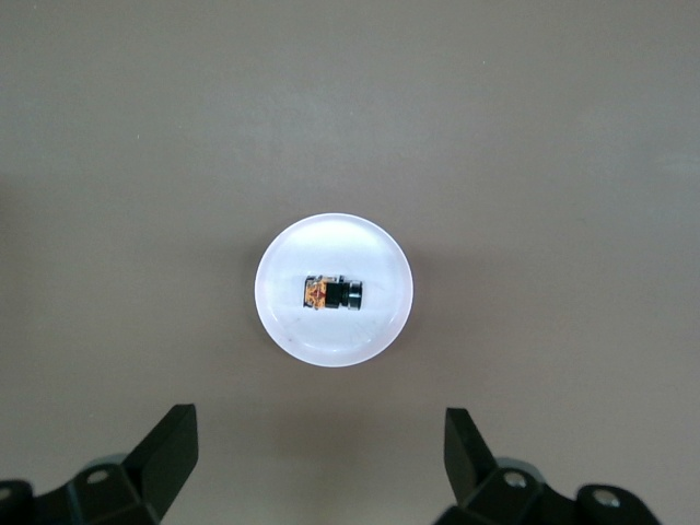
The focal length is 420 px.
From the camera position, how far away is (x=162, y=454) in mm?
122

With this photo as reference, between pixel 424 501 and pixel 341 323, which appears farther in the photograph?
pixel 424 501

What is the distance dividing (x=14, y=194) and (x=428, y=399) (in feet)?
1.790

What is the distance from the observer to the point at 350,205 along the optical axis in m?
0.494

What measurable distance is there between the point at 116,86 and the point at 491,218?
0.449 metres

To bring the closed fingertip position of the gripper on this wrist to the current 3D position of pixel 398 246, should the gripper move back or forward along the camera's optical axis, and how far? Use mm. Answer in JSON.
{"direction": "forward", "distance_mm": 324}

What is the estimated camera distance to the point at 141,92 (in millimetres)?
462

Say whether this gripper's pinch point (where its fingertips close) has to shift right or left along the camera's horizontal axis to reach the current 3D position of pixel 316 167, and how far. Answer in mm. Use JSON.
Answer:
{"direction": "left", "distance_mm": 31}

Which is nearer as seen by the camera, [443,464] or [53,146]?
[53,146]

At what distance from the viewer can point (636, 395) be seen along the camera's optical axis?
0.554 meters

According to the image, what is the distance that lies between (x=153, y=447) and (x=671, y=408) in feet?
2.185

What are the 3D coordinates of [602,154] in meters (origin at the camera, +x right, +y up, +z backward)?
(0.295, 0.130, -0.496)

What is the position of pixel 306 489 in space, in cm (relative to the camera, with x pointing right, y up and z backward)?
(-6.1, -29.8, -55.6)

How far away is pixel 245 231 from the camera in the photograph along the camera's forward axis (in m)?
0.494

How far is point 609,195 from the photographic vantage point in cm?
50.5

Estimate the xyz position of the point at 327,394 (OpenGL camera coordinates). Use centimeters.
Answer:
(-3.2, -16.4, -53.4)

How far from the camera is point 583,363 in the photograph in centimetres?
54.2

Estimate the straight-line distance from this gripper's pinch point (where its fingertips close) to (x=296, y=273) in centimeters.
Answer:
34.4

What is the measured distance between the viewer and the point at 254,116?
18.56 inches

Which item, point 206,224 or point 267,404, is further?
point 267,404

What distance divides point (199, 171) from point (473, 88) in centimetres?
32.4

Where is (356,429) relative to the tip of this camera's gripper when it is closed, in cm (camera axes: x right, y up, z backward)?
(1.5, -15.3, -38.1)

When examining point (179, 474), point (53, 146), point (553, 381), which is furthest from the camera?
point (553, 381)

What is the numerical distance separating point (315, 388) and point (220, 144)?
314 mm

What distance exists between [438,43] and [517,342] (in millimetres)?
369

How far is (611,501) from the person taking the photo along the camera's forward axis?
0.094 m

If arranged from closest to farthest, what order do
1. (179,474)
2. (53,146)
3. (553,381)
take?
(179,474) < (53,146) < (553,381)
